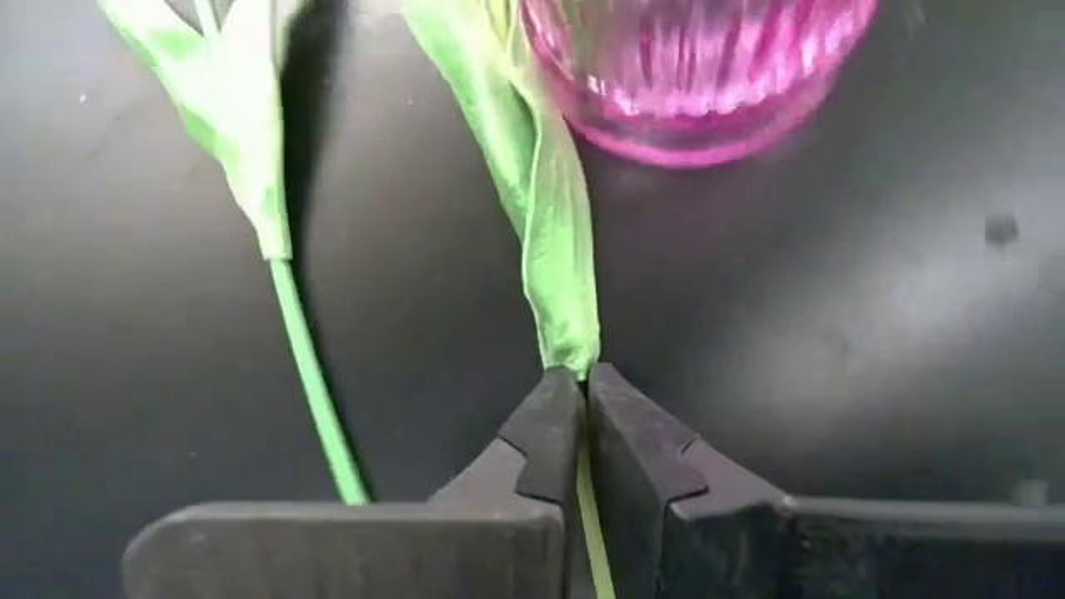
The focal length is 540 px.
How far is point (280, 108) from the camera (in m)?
0.12
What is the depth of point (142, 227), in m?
0.13
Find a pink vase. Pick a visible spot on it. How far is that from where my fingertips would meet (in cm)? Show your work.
Where the fingertips would meet: at (585, 398), depth ≈ 11.0 cm
Pink vase: at (686, 94), depth ≈ 9.8 cm
Forward = object depth - fingertip depth = 9.8 - 11.0 = -1.2 cm
Right of the fingertips ≈ 1.7 cm
Down from the fingertips ≈ -5.7 cm
Straight-line distance = √(forward² + right² + down²) = √((-1.2)² + 1.7² + (-5.7)²) = 6.1 cm
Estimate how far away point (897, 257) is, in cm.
9.0
